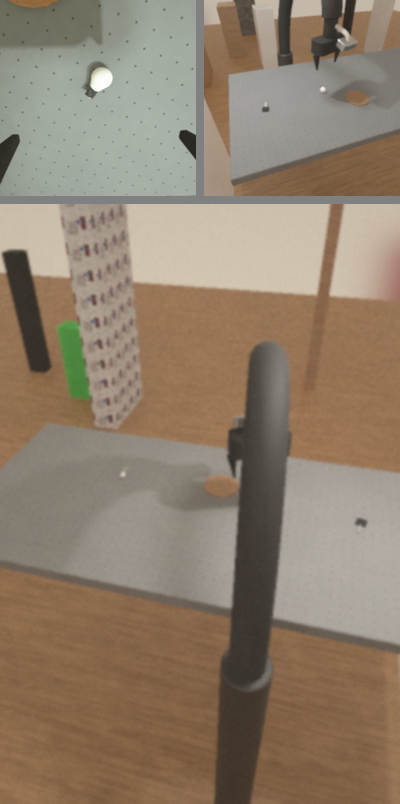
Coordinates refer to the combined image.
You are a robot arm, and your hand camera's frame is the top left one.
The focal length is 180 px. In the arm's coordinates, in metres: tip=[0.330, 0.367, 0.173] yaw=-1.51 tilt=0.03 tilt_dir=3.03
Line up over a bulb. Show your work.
Bulb: at (98, 81)
Spot straight below the gripper: (90, 77)
Offset right in the image ≈ 0.008 m
Offset up in the image ≈ 0.003 m
Image right, in the arm's axes = (cos(yaw), sin(yaw)) = (cos(-1.51), sin(-1.51)) = (0.061, -0.998)
Image up, in the arm's axes = (-sin(yaw), cos(yaw)) = (0.998, 0.061)
Move = offset right × image right + offset up × image up = 0.008 × (0.061, -0.998) + 0.003 × (0.998, 0.061) = (0.003, -0.008) m
Target = tip + move = (0.330, 0.367) + (0.003, -0.008) = (0.333, 0.359) m
Distance to move = √(0.003² + (-0.008)²) = 0.009 m
Already lined up (within 0.02 m)? 0.009 < 0.02, so yes
